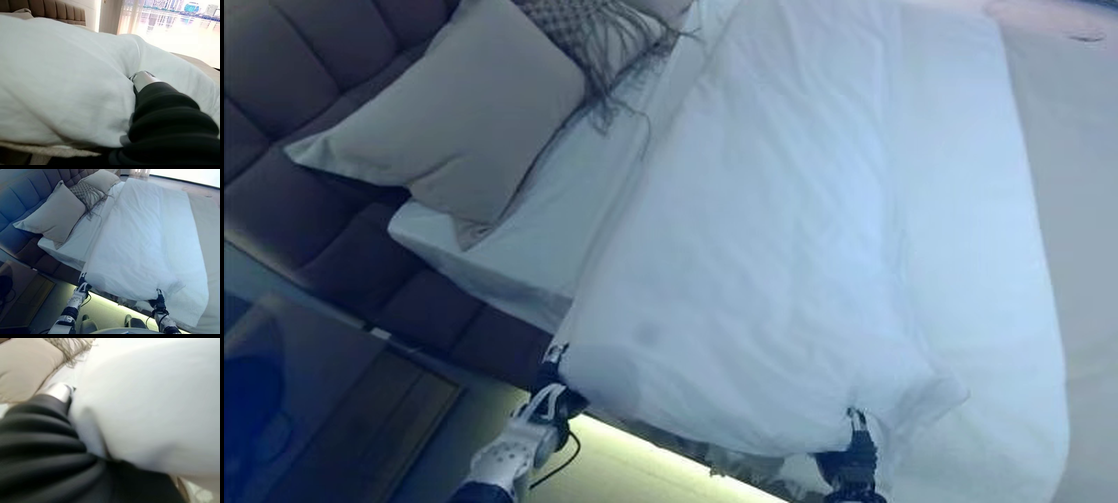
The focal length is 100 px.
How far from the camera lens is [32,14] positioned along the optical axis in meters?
0.930

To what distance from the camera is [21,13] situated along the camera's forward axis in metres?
0.845
